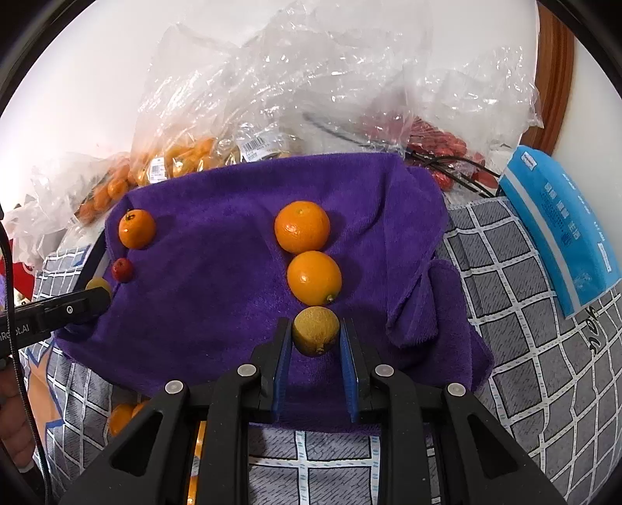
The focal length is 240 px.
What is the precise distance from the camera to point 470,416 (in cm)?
5.0

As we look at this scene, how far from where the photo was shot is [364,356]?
0.087 meters

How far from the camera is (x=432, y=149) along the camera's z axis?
0.706ft

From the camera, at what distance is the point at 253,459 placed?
0.344 ft

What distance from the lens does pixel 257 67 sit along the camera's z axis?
0.619 feet

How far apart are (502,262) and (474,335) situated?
0.078 m

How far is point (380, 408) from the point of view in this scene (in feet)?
0.209

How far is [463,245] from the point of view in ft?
0.557

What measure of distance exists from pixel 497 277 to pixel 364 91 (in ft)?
0.624

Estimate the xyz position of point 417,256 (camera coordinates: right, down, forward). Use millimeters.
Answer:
(63, -5, 140)

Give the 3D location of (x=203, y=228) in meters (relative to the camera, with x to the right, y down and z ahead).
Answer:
(-0.108, -0.035, 0.212)

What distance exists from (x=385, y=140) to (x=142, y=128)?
1.083 ft

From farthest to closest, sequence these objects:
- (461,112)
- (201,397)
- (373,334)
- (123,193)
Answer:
(123,193) > (461,112) > (373,334) > (201,397)

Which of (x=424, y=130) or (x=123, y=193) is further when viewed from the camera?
(x=123, y=193)

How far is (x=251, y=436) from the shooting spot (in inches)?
4.46

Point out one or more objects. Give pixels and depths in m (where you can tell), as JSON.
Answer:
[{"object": "yellow-green fruit", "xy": [316, 330], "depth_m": 0.108}, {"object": "blue tissue pack", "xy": [560, 229]}]

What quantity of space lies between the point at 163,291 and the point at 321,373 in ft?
0.479

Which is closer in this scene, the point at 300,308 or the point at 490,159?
the point at 300,308
